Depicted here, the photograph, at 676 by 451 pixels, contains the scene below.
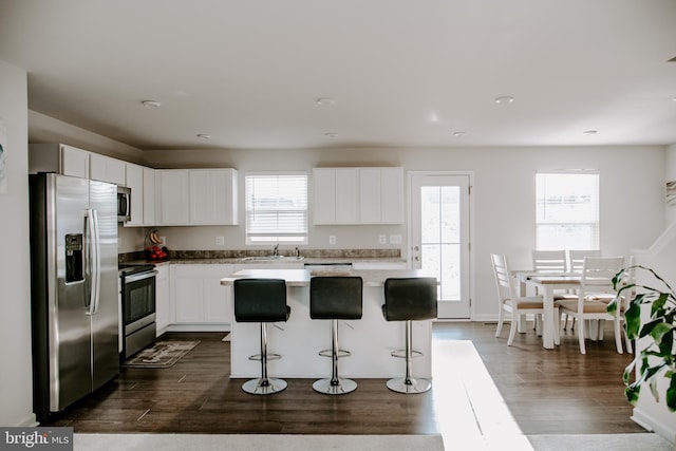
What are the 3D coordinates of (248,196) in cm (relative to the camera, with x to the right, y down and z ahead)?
(-131, -42, 617)

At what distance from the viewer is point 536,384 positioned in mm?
3600

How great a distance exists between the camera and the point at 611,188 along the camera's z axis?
19.9ft

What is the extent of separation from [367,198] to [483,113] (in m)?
2.06

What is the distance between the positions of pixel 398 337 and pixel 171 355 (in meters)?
2.48

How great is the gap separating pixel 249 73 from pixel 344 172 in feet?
9.42

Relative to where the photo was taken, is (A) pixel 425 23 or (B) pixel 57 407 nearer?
(A) pixel 425 23

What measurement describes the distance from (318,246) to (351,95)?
295 cm

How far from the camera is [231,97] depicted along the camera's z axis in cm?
368

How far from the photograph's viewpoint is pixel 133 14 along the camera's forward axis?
223 centimetres

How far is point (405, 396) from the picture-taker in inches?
132

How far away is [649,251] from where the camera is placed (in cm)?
287

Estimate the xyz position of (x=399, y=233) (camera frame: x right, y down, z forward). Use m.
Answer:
(0.90, 0.12, 6.11)

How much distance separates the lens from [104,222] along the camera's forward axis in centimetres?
355

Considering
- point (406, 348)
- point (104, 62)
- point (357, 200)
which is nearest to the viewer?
point (104, 62)

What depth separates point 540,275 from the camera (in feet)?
16.6

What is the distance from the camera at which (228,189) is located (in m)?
5.87

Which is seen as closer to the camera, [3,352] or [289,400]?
[3,352]

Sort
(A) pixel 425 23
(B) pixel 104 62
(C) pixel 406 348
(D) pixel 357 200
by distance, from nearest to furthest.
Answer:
(A) pixel 425 23
(B) pixel 104 62
(C) pixel 406 348
(D) pixel 357 200

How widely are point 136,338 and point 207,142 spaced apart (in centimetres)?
260

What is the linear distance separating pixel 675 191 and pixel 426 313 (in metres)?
4.78

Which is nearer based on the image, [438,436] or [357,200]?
[438,436]

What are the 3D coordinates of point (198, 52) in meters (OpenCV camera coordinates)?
(-0.90, -1.12, 2.72)
